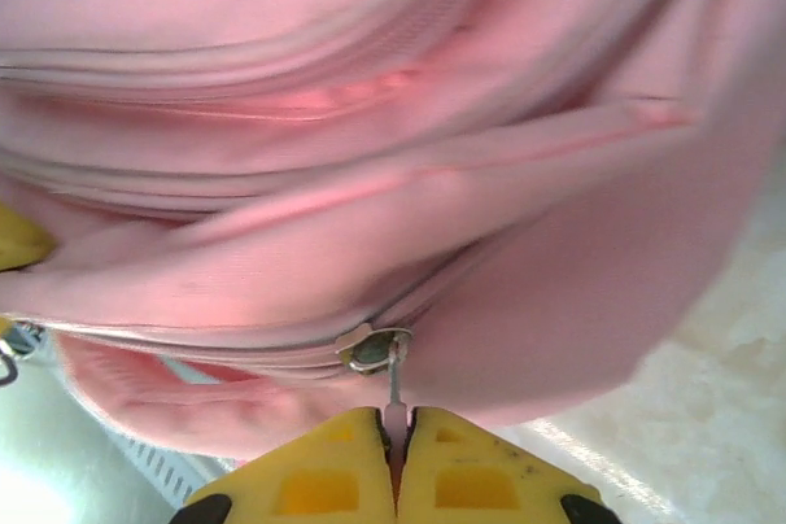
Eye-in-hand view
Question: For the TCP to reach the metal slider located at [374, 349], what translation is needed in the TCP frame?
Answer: Left by 0.004 meters; up by 0.018 meters; forward by 0.003 meters

